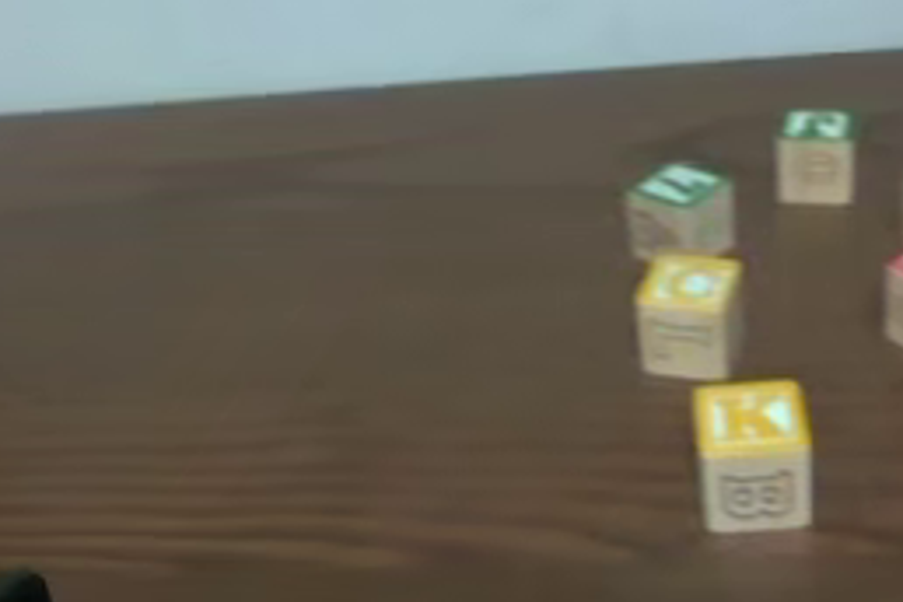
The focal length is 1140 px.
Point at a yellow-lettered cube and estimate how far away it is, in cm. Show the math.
Position in the image: (694, 285)
Endpoints: (689, 257), (689, 376)
Apparent size = 376 - 257 = 119 px
Real size ≈ 4.0 cm
Distance = focal length × real size / apparent size = 1140 × 4.0 / 119 = 38.3 cm
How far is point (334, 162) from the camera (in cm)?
56.2
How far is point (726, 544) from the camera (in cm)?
32.2
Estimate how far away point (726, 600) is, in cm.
30.5
